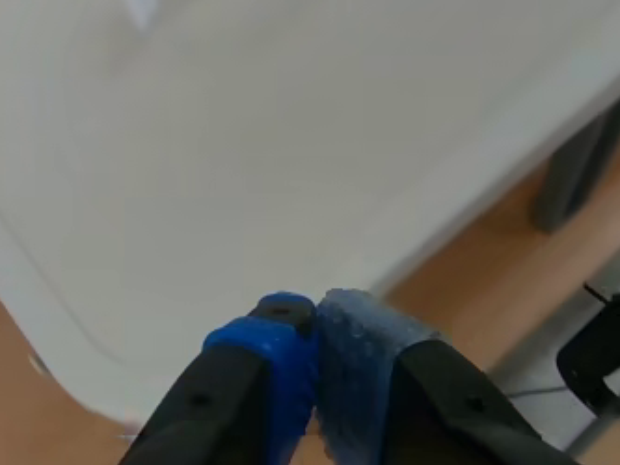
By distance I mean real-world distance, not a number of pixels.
The direct distance between the spot at (449, 227) and the spot at (13, 62) works out to 21.2 cm.
The spot at (224, 371) is at a depth of 9.9 cm.
The image puts the spot at (598, 62) at a depth of 29.5 cm.
Measured from the camera, the spot at (555, 257) is 49.2 cm away.
The spot at (598, 62) and the spot at (555, 257) are 21.9 cm apart.
The camera sees the spot at (151, 211) at a depth of 30.1 cm.
